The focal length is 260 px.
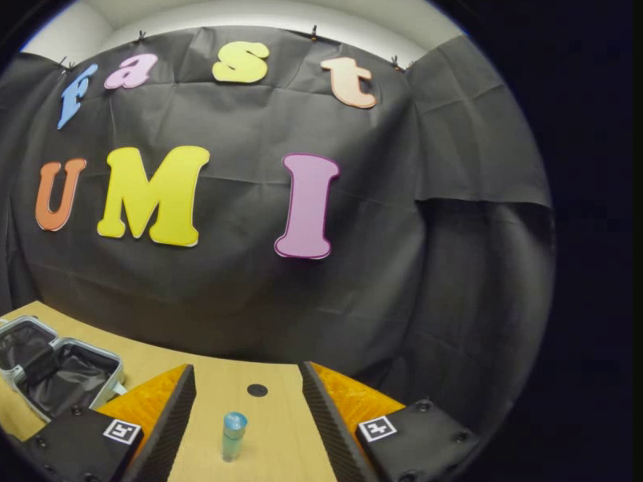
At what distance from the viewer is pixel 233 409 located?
46.5 centimetres

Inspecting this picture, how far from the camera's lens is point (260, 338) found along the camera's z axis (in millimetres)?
731

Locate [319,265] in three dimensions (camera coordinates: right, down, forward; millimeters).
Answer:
(-4, 79, 766)

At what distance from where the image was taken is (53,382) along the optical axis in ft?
0.861

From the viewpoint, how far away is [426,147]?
2.991 feet

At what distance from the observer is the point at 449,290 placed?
0.818m

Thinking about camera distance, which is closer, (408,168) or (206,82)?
(206,82)

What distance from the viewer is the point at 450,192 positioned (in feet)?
2.703

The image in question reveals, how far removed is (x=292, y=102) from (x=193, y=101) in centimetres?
31.4

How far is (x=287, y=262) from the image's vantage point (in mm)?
732

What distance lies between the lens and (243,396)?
53.0cm

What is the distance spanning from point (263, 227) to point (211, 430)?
0.585 m

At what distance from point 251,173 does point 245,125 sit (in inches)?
7.38

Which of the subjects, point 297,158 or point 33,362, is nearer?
point 33,362

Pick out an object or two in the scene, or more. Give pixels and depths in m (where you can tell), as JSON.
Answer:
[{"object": "small blue bottle", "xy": [233, 436], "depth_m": 0.264}, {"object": "wooden table", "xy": [280, 474]}, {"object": "suitcase", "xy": [53, 366], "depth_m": 0.299}]

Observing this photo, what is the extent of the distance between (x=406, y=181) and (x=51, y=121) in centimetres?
143.1

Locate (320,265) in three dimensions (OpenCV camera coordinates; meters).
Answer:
(-0.002, 0.079, 0.767)

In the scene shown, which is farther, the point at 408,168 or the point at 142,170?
the point at 408,168
